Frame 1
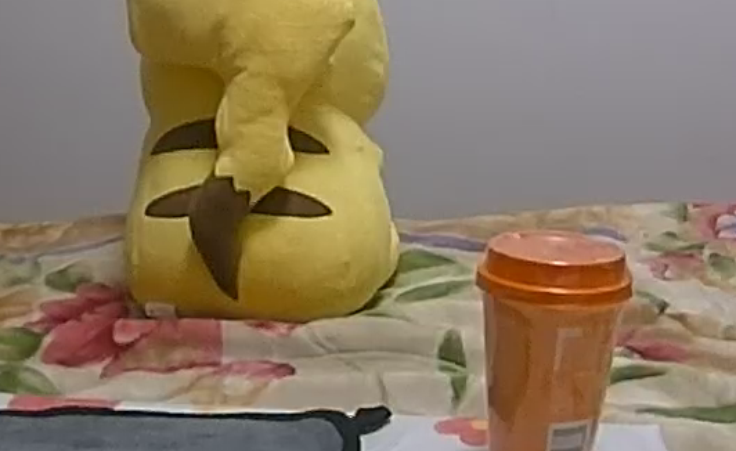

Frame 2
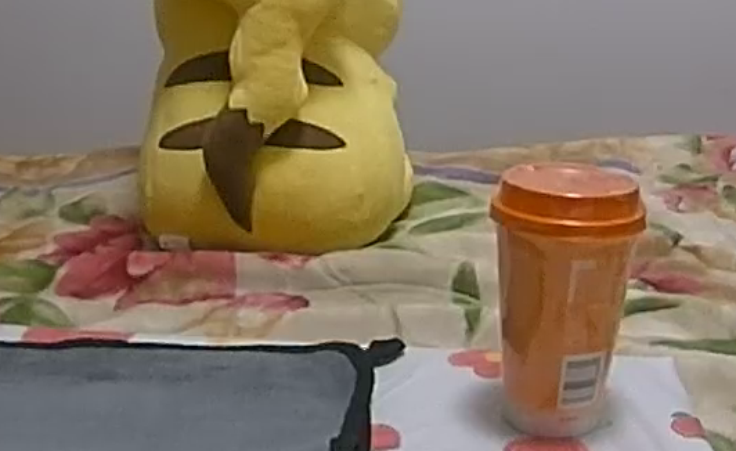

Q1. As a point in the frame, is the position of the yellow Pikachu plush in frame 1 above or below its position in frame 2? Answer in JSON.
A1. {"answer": "below"}

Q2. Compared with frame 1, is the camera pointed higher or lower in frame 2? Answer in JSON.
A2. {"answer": "lower"}

